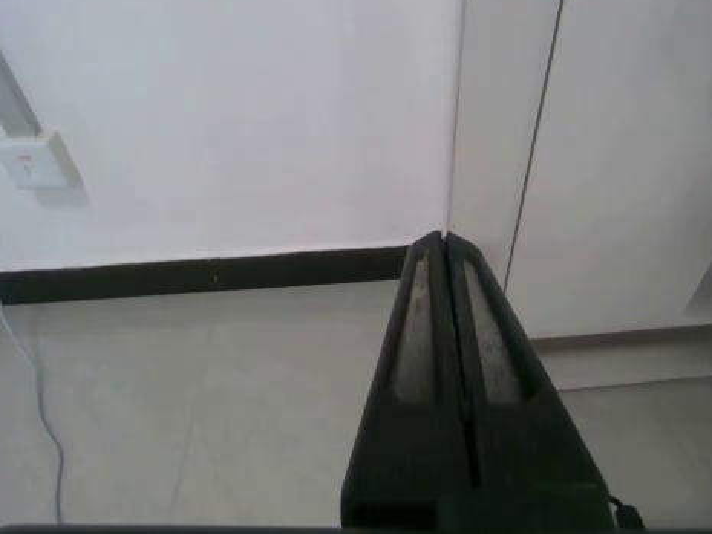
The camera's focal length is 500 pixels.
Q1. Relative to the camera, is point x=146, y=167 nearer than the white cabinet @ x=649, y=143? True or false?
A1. false

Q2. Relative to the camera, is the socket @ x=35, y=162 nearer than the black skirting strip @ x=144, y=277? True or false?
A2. true

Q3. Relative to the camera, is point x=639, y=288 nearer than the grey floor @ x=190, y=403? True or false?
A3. true

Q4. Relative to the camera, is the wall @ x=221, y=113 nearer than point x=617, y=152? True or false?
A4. false

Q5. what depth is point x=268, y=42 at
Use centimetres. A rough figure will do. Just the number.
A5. 59

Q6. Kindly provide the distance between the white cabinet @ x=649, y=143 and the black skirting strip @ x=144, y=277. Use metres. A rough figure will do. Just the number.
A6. 0.69

